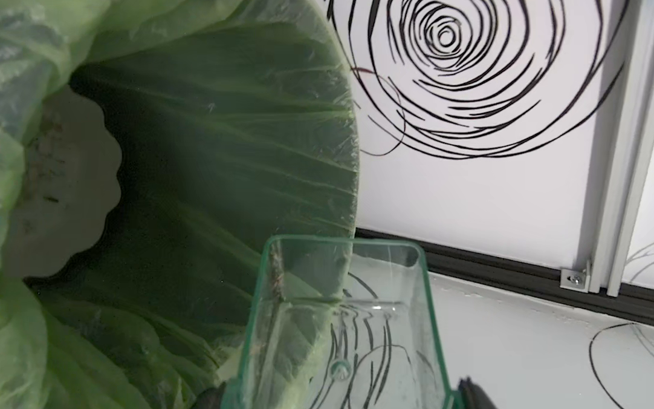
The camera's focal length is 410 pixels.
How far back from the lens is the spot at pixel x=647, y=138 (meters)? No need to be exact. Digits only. 0.35
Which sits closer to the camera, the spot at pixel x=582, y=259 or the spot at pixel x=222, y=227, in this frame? spot at pixel x=222, y=227
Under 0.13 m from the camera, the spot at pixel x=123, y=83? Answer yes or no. no
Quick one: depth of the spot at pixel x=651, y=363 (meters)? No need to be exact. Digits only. 0.46
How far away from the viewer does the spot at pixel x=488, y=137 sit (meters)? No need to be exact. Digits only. 0.47
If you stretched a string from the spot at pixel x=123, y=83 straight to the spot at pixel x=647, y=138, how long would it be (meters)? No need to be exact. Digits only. 0.44
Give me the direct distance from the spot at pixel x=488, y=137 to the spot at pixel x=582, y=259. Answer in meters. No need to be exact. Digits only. 0.20
